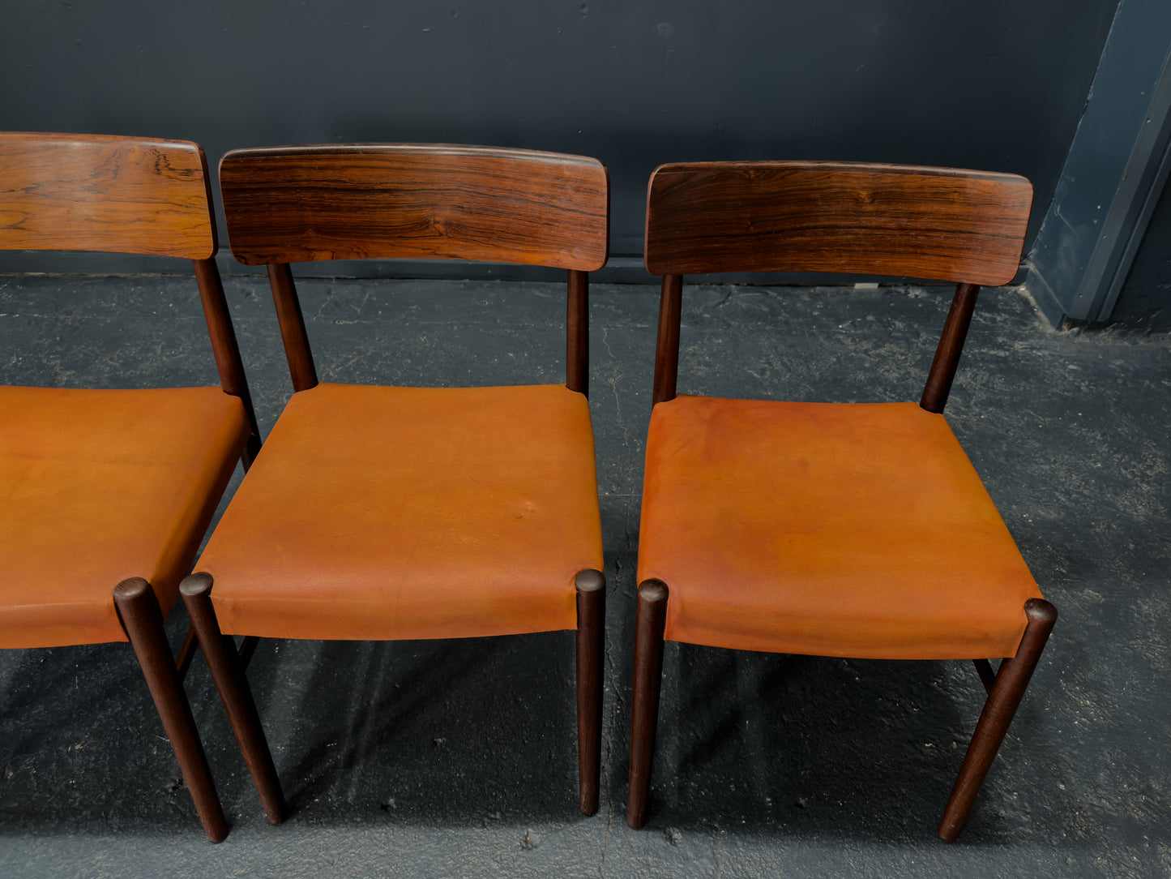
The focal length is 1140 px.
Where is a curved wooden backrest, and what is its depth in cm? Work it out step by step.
Pixel: (413, 204)
Opposite edges: (224, 200), (607, 211)
Size in pixels = sqrt((607 - 224)^2 + (211 - 200)^2) = 383 px
Physical size ≈ 48.5 cm
Depth = focal length * physical size / size in pixels = 1140 * 48.5 / 383 = 144.4 cm
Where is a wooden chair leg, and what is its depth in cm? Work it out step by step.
Pixel: (170, 699)
Opposite edges: (128, 581), (221, 839)
Size in pixels = sqrt((221 - 128)^2 + (839 - 581)^2) = 274 px
Physical size ≈ 31.3 cm
Depth = focal length * physical size / size in pixels = 1140 * 31.3 / 274 = 130.2 cm
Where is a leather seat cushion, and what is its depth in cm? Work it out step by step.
Pixel: (410, 517)
Opposite edges: (199, 559), (596, 482)
Size in pixels = sqrt((596 - 199)^2 + (559 - 482)^2) = 404 px
Physical size ≈ 46.6 cm
Depth = focal length * physical size / size in pixels = 1140 * 46.6 / 404 = 131.5 cm
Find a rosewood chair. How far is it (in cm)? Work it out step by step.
Pixel: (828, 466)
Opposite edges: (814, 162), (945, 837)
Size in pixels = sqrt((945 - 814)^2 + (837 - 162)^2) = 688 px
Physical size ≈ 83.2 cm
Depth = focal length * physical size / size in pixels = 1140 * 83.2 / 688 = 137.9 cm
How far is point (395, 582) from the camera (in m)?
1.25
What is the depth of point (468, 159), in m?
1.43
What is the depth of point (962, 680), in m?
1.66
